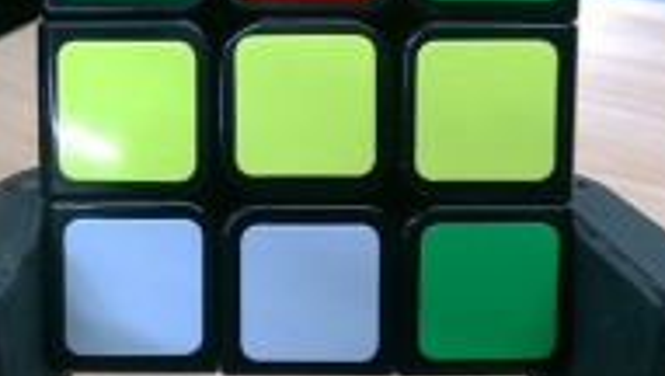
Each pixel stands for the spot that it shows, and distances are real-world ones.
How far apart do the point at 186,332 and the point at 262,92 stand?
27 mm

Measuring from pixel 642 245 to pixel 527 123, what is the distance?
17 mm

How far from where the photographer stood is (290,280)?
0.08 m

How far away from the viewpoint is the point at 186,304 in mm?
80

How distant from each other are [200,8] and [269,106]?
0.01 meters

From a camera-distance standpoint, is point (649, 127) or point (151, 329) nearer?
point (151, 329)

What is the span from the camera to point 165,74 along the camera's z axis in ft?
0.26

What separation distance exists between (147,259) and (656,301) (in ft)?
0.16

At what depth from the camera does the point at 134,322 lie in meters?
0.08

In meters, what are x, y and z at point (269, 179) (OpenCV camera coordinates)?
(-0.007, -0.001, 0.081)

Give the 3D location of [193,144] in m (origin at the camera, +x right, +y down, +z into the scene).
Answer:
(-0.015, -0.005, 0.080)

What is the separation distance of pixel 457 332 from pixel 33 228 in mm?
46

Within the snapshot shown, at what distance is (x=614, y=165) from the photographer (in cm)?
35.3

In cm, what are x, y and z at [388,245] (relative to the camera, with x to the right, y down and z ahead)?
(0.6, 0.6, 8.3)

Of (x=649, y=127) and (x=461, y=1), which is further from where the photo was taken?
(x=649, y=127)

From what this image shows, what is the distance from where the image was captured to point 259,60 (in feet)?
0.26

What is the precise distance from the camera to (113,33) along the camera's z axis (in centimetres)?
7.7

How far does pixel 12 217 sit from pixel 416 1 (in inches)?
1.91

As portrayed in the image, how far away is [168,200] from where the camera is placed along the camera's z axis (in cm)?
8.0

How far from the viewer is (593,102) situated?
399 mm
